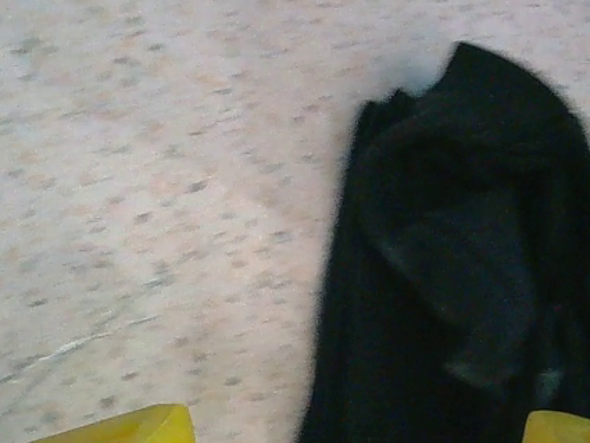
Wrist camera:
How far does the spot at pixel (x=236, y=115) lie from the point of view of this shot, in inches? 7.0 in.
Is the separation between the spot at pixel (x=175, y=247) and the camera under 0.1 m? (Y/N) N.
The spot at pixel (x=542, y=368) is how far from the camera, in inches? 5.3 in.
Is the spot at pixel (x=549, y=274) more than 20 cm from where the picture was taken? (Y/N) N.
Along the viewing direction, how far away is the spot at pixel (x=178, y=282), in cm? 16.6 cm.
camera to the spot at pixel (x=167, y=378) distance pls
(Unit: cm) 16.2 cm.
